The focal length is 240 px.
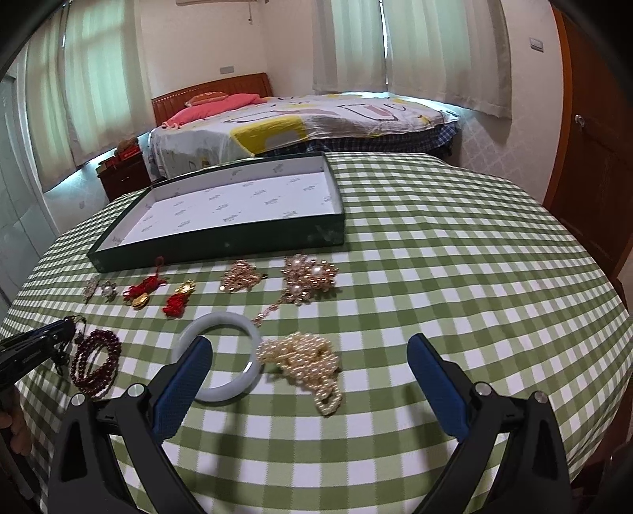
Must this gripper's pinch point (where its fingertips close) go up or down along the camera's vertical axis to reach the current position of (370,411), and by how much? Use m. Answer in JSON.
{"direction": "down", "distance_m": 0.042}

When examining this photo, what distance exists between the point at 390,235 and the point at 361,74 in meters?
1.85

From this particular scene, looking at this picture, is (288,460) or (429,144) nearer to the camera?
(288,460)

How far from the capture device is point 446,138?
3.523 feet

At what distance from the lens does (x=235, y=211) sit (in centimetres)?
30.4

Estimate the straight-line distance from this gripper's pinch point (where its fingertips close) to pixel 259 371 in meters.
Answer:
0.04

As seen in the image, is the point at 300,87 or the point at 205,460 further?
the point at 300,87

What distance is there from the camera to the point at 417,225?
247 mm

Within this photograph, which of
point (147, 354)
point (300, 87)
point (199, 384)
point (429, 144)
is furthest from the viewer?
point (300, 87)

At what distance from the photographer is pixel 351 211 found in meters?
0.28

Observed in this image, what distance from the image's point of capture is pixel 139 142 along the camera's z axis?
1.66 metres

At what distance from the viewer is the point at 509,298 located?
0.16 meters

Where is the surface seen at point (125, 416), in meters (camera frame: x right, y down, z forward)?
(-0.057, 0.045, 0.048)

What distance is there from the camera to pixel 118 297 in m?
0.21

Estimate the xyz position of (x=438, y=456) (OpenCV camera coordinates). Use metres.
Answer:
(0.071, 0.101, 0.089)

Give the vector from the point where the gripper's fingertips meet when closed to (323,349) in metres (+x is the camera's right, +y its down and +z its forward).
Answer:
(0.008, 0.008, 0.006)

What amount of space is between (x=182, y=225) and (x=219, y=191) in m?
0.10

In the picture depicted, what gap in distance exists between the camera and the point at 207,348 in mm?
103

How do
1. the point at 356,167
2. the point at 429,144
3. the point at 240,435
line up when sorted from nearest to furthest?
the point at 240,435 < the point at 356,167 < the point at 429,144

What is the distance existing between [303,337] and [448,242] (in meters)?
0.18

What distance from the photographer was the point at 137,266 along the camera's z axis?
23.7cm

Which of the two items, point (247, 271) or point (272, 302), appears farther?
point (247, 271)

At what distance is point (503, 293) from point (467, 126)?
1.58 m

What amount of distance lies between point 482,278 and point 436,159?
1.443 feet

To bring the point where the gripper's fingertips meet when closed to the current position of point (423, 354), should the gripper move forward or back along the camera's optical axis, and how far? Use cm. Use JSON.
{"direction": "back", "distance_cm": 3.7}

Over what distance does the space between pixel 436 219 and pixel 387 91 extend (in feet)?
5.77

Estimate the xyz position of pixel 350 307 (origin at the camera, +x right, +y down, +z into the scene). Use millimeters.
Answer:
(31, 26, 176)
